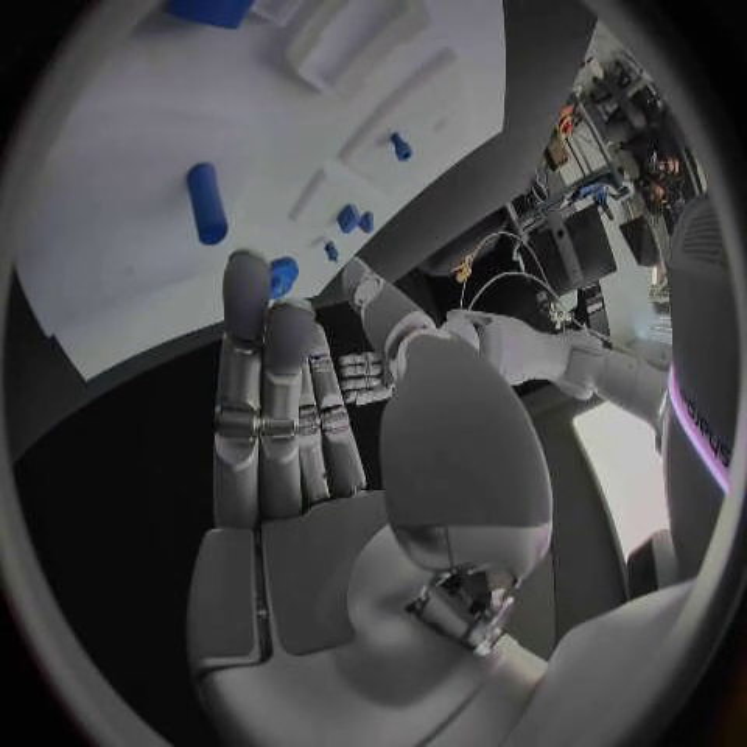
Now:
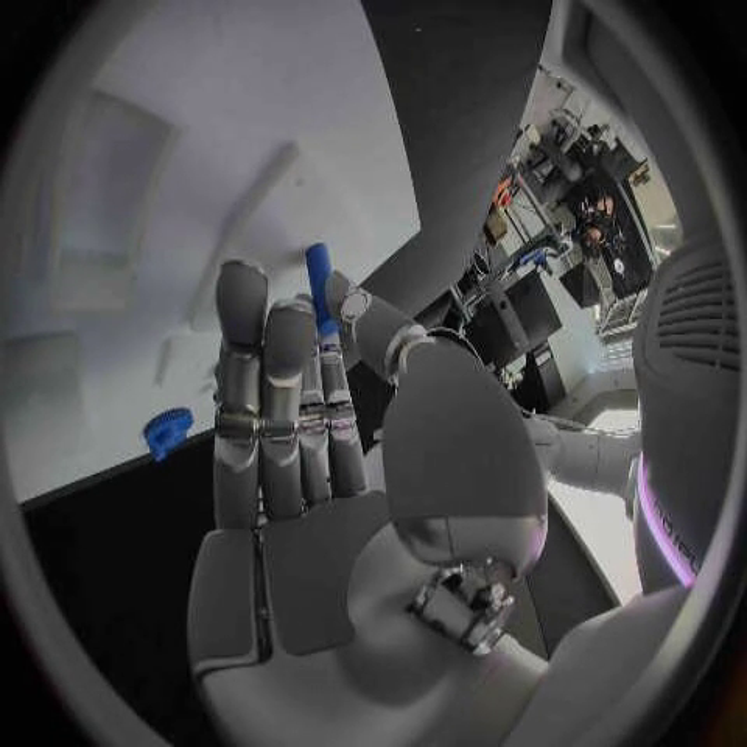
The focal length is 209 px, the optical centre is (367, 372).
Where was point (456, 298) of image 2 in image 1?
[513, 217]
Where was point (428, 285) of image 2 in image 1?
[495, 190]
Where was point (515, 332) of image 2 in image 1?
[570, 263]
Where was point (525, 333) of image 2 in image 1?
[579, 267]
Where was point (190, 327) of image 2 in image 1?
[339, 162]
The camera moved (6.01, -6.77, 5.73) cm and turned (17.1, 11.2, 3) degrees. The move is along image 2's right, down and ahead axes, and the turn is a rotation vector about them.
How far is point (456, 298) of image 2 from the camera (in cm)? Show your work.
Same point in image 1: (513, 217)
Lens distortion: too large to triangulate
Depth ≈ 103.5 cm
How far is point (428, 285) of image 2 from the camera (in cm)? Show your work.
Same point in image 1: (495, 190)
Lens distortion: too large to triangulate
Depth ≈ 42.3 cm
